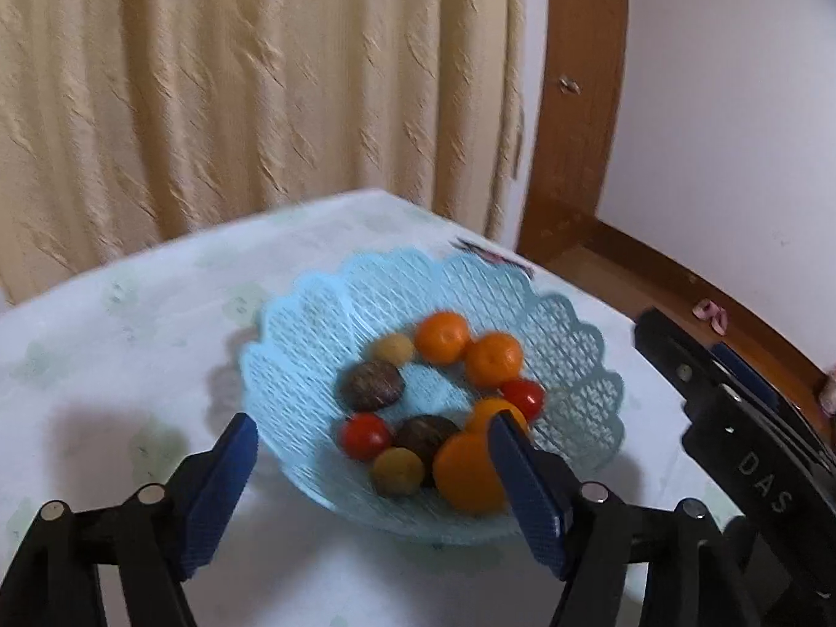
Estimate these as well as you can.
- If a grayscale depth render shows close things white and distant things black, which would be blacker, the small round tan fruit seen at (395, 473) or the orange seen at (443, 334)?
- The orange
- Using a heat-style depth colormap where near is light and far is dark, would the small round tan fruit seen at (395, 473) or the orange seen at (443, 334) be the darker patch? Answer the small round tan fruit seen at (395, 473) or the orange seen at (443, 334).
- The orange
